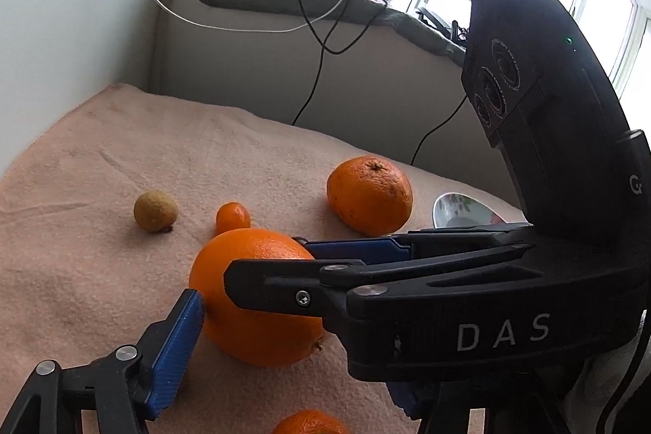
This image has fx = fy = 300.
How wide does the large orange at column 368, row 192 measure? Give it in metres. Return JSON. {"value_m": 0.072}
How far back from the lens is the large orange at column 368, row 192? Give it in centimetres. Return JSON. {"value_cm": 21.7}
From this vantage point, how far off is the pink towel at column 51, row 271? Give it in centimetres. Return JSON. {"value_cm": 13.6}
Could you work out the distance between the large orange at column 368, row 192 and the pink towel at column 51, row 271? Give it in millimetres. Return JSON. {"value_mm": 224}
